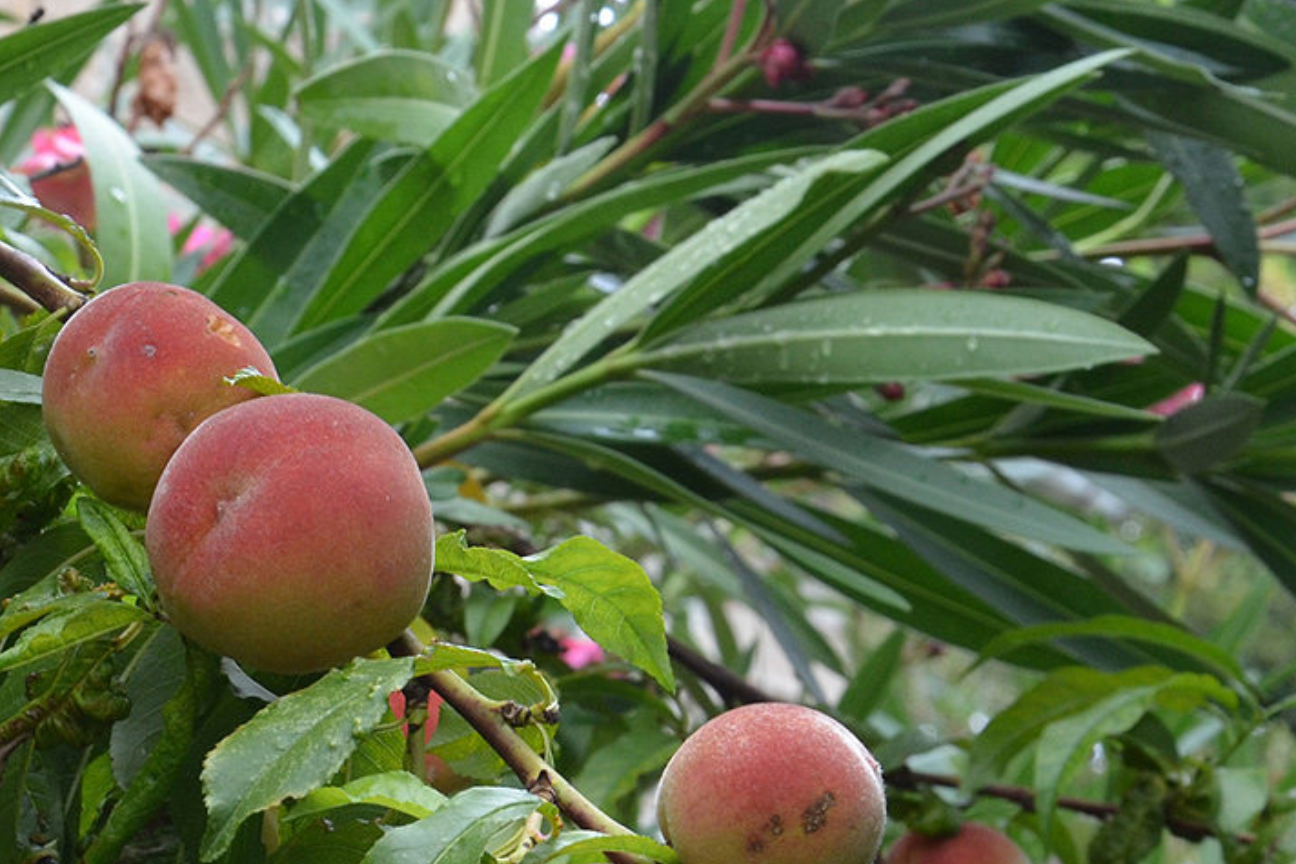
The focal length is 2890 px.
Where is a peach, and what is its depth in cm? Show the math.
Position in the image: (290, 535)
Endpoints: (150, 555), (428, 513)
Apparent span = √((428 - 150)² + (555 - 513)²) = 281 px
Physical span ≈ 5.2 cm
Depth = focal length × physical span / apparent span = 2890 × 5.2 / 281 = 53.5 cm
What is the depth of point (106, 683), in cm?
55.1
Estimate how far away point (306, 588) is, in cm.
52.5
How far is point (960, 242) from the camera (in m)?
0.94
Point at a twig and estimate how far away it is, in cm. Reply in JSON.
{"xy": [2, 259], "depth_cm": 59.0}
